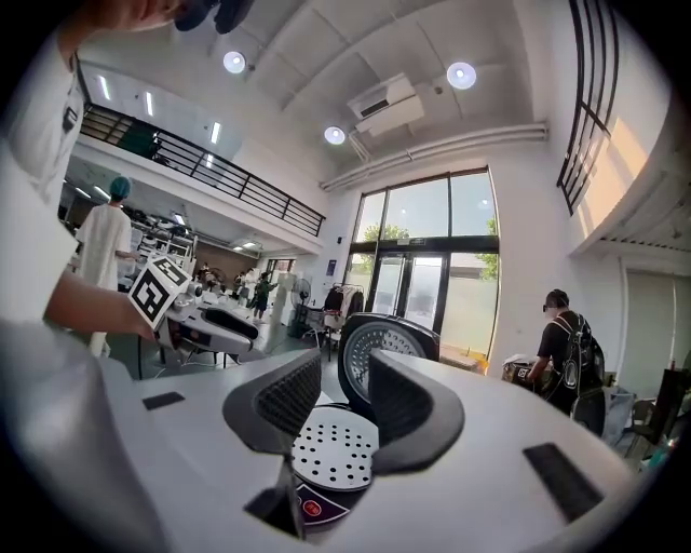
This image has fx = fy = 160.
Operator: is the spot at 280,193 further away than 5.9 m from cam
Write 1 for yes and 0 for no.
Robot: 0
Operator: Work out which of the spot at 247,146 and the spot at 239,331 is closer to the camera. Tell me briefly.
Robot: The nearer one is the spot at 239,331.
Operator: which one is more distant the spot at 243,348 or the spot at 253,355
Tell me briefly.
Robot: That's the spot at 253,355.
Operator: Camera-to-spot at 215,365 range? Round it. Tell me briefly.
Robot: It's roughly 1.6 m from the lens.
Operator: What's the depth of the spot at 463,240 in this frame? Round it. Tell me briefly.
Robot: Close to 2.7 m.
Operator: how far apart the spot at 253,355 and the spot at 243,348
Round it. Tell me briefly.
Robot: ~1.7 m
